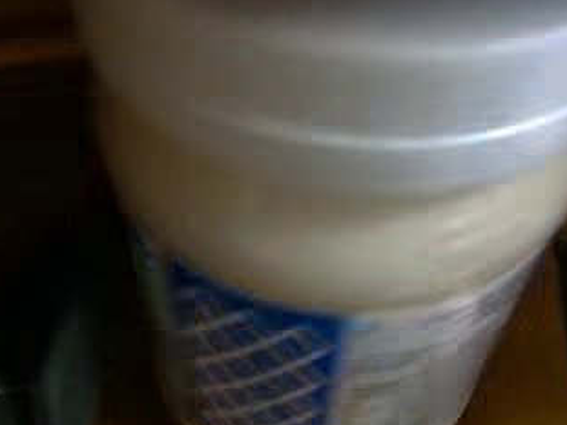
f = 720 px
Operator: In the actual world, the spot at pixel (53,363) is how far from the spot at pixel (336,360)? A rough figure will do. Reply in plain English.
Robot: Close to 3 centimetres.
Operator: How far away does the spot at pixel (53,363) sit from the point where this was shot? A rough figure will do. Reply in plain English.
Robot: I'd say 8 centimetres.
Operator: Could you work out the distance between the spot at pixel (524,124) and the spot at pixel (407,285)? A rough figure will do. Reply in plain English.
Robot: Best guess: 2 centimetres.
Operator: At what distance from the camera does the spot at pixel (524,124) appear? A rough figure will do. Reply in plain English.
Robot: Approximately 6 centimetres.
